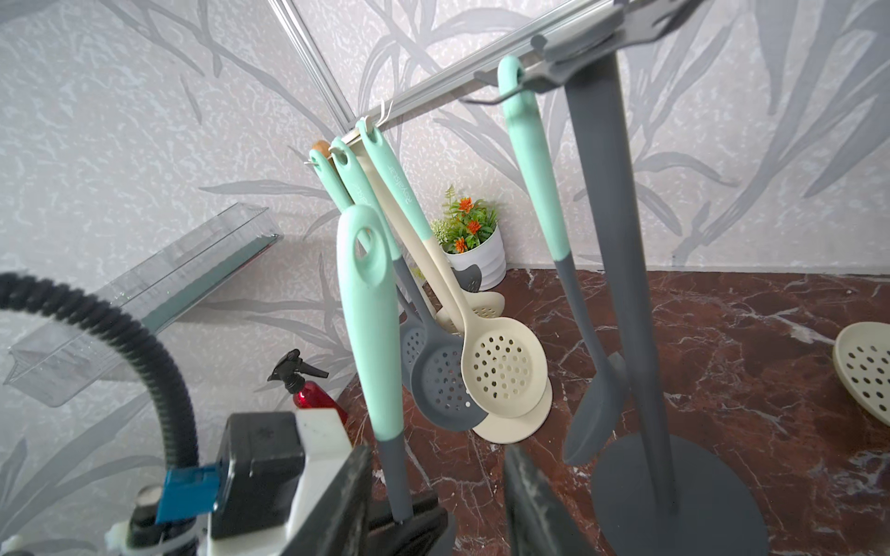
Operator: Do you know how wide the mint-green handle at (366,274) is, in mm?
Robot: around 19 mm
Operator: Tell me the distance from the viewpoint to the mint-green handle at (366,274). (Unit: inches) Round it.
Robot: around 4 in
